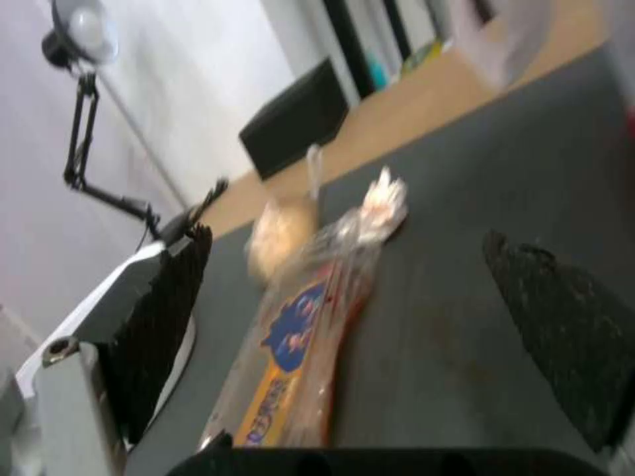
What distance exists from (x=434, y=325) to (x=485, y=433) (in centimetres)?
6.5

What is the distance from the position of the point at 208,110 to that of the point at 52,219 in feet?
1.740

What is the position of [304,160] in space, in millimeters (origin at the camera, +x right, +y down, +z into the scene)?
(-28, -117, 649)

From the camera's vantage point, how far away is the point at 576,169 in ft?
0.752

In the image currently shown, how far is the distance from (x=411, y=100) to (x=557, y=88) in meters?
0.227

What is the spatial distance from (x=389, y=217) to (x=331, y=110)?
381 mm

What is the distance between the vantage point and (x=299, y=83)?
2.092 ft

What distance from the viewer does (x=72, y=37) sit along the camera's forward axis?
0.648 m

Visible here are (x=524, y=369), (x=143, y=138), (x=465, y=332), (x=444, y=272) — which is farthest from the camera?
(x=143, y=138)

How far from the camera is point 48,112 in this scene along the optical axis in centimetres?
93.3

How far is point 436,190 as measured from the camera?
1.028 feet

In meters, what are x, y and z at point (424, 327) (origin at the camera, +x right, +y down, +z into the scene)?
(0.073, 0.047, 0.221)

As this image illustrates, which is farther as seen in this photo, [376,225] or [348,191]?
[348,191]

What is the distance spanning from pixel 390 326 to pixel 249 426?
111 millimetres

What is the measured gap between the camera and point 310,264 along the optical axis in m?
0.298

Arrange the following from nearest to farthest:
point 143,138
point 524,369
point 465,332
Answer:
point 524,369, point 465,332, point 143,138

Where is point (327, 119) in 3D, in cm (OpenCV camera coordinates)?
(1.8, -16.9, 61.4)

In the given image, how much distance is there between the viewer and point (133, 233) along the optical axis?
107.9 cm

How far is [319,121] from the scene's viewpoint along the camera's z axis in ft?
2.010

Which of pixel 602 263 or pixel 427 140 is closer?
pixel 602 263

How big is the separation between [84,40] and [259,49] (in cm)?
35.7

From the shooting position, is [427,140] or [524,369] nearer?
[524,369]

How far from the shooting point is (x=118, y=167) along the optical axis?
1.005m
